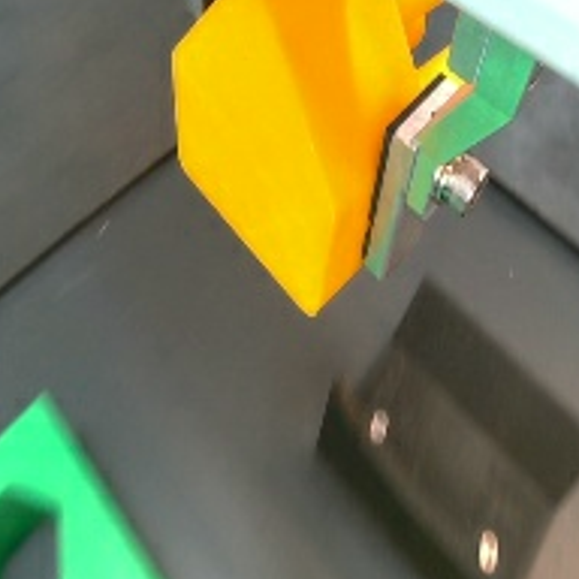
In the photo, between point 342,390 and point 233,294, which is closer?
point 342,390

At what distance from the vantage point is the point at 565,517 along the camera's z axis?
0.949ft

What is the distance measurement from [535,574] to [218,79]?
27.2cm

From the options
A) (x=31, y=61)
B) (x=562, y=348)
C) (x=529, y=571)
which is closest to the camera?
(x=529, y=571)

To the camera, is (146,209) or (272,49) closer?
(272,49)

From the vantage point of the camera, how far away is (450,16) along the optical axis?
391mm

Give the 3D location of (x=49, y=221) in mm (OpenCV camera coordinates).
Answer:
(-173, -37, 332)

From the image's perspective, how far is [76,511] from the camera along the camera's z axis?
0.225 metres

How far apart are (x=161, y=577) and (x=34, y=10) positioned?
288 mm

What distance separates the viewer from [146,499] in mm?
277

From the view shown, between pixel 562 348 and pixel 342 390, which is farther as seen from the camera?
pixel 562 348

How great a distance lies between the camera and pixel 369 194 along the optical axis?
0.407 feet

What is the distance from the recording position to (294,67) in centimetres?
11.2

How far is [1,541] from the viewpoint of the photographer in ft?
0.805

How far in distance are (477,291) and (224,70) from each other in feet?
0.913

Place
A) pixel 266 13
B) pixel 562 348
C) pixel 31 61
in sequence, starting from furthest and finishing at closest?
pixel 562 348, pixel 31 61, pixel 266 13

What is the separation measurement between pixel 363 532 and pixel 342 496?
0.019 m

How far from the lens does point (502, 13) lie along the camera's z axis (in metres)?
0.065

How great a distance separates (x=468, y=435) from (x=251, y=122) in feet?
0.771

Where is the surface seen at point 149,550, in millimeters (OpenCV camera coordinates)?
(-79, 110, 266)

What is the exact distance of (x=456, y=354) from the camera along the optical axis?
0.302 meters

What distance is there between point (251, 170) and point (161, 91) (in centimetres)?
27.1

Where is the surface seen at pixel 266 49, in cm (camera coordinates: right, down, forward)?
(-0.6, -4.4, 11.3)
